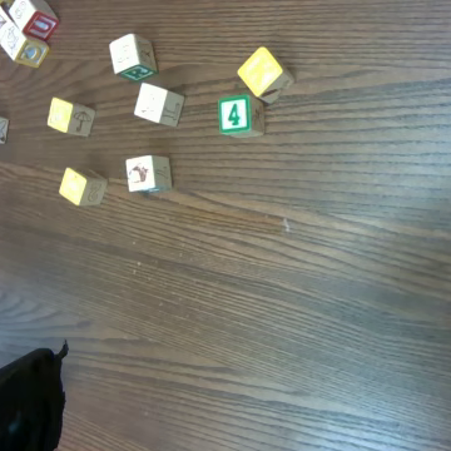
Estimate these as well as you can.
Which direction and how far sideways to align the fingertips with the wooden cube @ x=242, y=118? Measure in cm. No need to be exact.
left 3
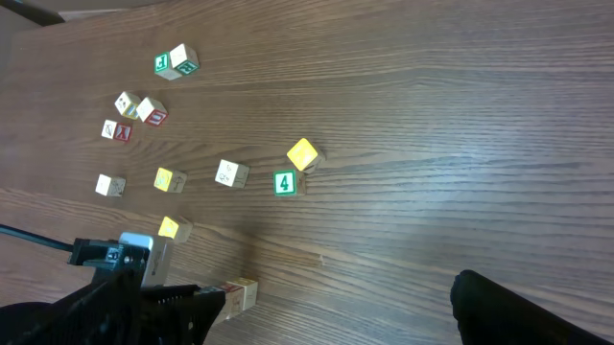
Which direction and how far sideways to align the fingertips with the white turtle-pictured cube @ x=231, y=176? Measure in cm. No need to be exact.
left 10
